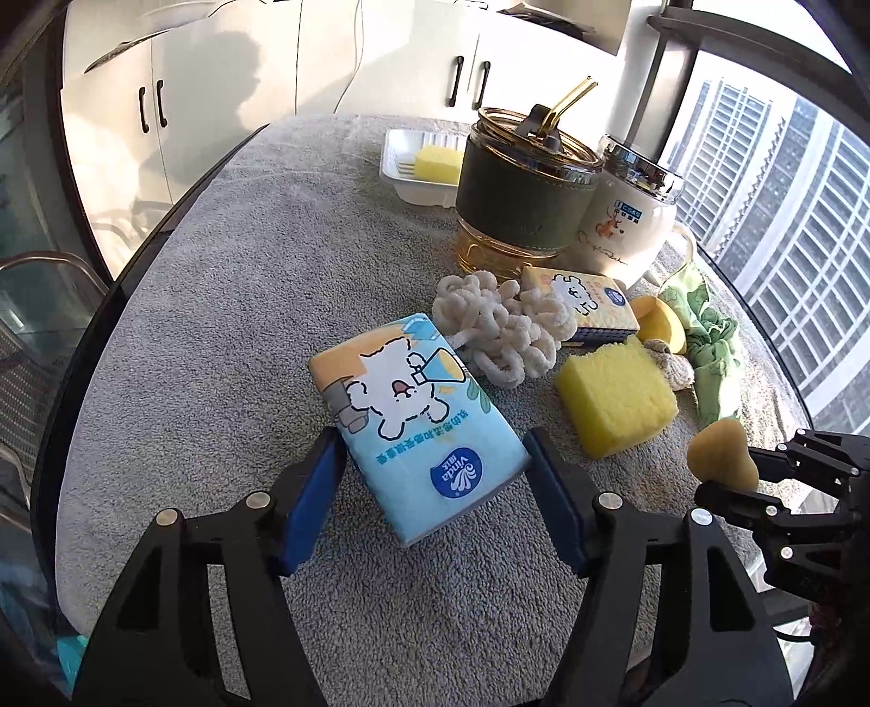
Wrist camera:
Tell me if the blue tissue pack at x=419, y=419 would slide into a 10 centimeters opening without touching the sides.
Yes
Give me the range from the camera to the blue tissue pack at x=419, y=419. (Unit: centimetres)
11 centimeters
